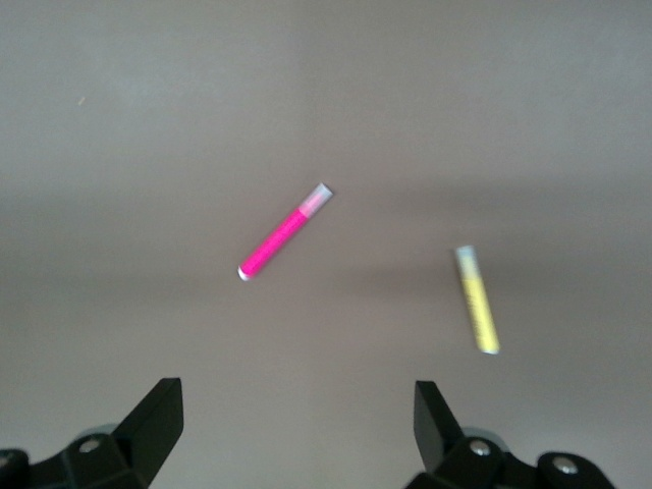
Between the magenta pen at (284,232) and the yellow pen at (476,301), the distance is 22.5 centimetres.
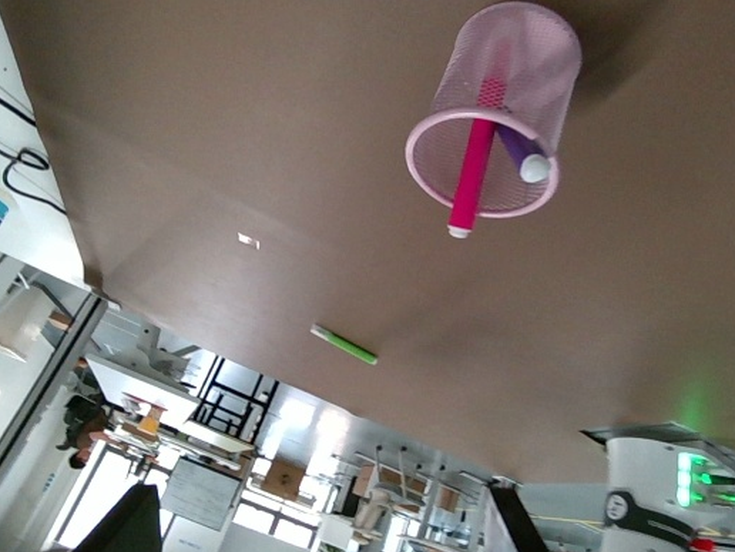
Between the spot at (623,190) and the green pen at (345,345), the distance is 60.8 centimetres.
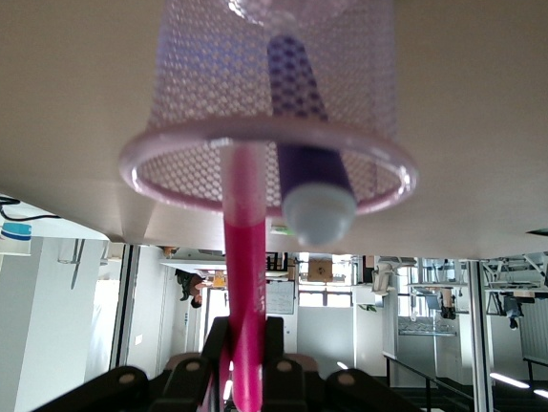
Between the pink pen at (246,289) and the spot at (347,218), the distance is 6.1 centimetres.
